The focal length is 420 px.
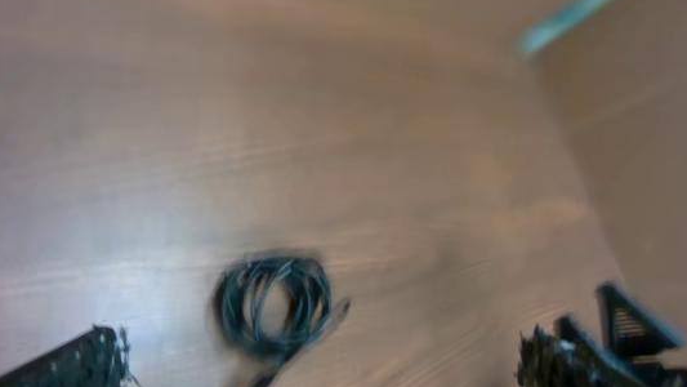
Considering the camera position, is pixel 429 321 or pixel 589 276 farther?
pixel 589 276

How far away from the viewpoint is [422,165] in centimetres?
62.7

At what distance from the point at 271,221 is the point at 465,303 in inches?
11.79

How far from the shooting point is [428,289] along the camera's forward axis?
544 millimetres

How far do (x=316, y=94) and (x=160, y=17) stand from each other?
204mm

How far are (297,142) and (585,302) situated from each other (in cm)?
60.0

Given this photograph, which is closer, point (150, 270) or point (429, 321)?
point (150, 270)

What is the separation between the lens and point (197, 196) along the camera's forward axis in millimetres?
411

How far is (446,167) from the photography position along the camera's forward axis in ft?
2.162

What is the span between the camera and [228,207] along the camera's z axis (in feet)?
1.399

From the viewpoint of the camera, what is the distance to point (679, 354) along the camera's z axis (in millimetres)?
803

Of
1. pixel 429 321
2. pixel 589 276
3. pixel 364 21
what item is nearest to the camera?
pixel 429 321

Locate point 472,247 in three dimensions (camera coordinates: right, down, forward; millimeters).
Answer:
(190, 79, 626)

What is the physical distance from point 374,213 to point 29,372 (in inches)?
18.90

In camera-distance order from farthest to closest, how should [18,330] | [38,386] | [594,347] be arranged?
[594,347], [18,330], [38,386]

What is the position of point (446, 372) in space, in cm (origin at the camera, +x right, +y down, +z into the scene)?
(12.6, 21.9, 51.2)

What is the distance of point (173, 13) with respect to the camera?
0.473 metres

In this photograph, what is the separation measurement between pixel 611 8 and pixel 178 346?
101.1 centimetres

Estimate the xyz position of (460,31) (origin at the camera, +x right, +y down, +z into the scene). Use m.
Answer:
(0.233, -0.322, 0.847)

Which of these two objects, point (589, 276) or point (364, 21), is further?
point (589, 276)

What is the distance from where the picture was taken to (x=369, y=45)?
0.660 meters

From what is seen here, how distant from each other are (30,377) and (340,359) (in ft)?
1.315

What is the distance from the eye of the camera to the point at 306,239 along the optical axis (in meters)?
0.465
